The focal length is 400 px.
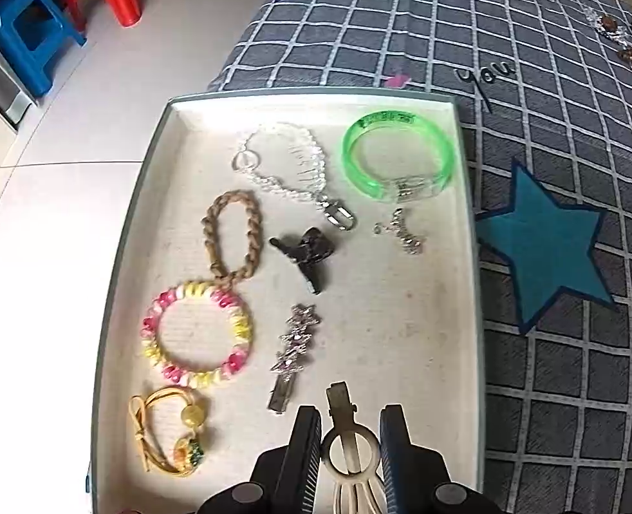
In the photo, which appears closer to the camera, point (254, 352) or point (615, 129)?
point (254, 352)

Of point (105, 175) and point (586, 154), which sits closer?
point (586, 154)

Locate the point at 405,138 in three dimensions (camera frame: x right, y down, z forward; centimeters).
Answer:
(6.3, -8.7, 27.6)

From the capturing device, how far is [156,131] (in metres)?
0.260

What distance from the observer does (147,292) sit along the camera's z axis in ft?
0.792

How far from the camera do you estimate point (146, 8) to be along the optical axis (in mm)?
1369

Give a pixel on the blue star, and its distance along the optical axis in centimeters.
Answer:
(547, 243), 24.3 centimeters

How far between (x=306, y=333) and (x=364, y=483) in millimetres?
114

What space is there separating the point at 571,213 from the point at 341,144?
177mm

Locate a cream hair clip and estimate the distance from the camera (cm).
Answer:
[350, 455], 11.5 cm

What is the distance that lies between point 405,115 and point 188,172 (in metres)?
0.162

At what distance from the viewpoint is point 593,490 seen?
0.173 metres

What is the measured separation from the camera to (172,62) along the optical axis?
117.3 centimetres

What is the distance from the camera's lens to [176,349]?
0.226 m

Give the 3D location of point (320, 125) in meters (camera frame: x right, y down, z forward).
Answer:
(0.002, -0.098, 0.285)

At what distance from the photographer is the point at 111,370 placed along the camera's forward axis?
0.203m

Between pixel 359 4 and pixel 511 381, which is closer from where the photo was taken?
pixel 511 381

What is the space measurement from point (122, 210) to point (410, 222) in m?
0.908

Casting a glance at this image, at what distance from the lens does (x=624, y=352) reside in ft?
0.680
